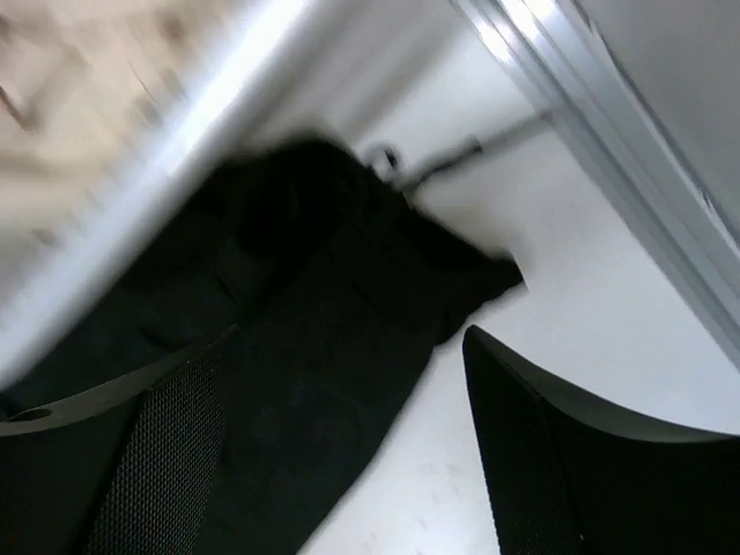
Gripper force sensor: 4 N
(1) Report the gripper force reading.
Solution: 4 N
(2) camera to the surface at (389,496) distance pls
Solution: 15.6 inches
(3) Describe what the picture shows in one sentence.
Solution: A blurry view between two dark gripper fingers shows a black, cloth-like item on a white surface, with a pale bar crossing the upper left and a metallic rail at the upper right.
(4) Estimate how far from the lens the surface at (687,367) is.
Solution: 12.5 inches
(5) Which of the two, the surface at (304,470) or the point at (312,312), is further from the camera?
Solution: the surface at (304,470)
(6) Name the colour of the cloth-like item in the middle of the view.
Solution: Black
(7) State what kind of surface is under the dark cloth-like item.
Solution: A white surface
